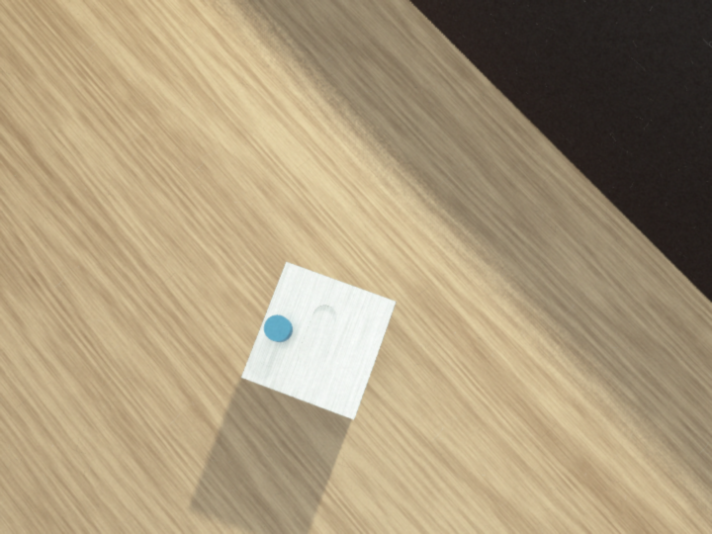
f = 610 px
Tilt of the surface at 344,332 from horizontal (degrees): 0
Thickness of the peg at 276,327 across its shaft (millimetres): 21
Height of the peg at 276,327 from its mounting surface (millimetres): 20
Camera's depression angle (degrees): 81
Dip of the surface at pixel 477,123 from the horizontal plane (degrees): 0
